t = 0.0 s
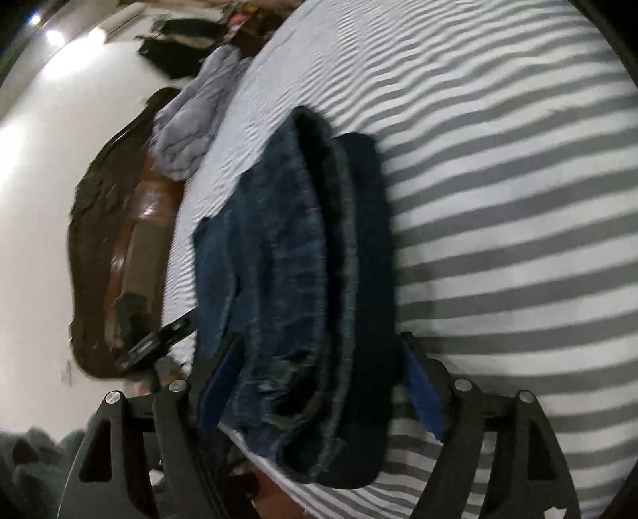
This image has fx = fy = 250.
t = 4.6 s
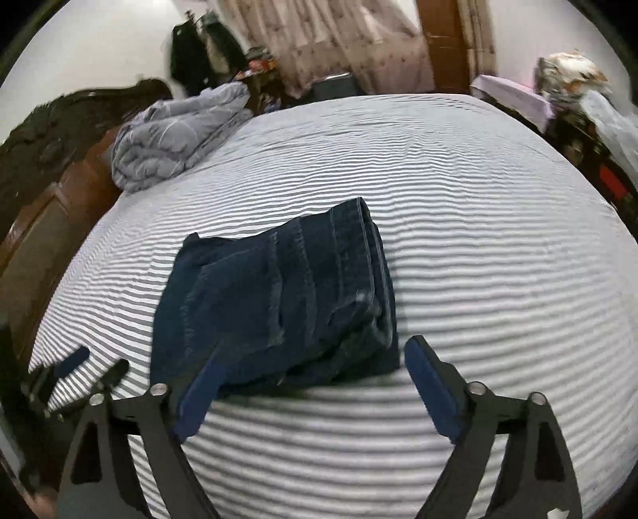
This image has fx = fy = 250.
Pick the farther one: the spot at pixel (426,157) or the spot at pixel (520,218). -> spot at pixel (426,157)
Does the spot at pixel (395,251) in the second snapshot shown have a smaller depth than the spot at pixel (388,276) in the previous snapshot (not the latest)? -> no
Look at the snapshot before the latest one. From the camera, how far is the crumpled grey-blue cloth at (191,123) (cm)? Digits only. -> 82.9
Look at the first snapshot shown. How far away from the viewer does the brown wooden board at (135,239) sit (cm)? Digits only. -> 114.7
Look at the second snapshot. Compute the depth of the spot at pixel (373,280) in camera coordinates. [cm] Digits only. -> 23.7
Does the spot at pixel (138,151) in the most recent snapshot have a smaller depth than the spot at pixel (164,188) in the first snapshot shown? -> yes
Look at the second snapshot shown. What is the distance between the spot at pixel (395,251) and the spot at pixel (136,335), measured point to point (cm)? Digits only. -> 43.1
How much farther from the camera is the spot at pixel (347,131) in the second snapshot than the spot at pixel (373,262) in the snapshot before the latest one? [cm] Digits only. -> 53.0
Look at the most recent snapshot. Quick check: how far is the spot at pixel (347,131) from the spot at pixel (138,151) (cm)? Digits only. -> 86.6
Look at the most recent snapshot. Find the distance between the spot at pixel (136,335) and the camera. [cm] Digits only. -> 32.8
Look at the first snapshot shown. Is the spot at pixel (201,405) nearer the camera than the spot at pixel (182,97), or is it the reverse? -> spot at pixel (201,405)
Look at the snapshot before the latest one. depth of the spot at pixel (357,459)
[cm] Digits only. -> 9.6
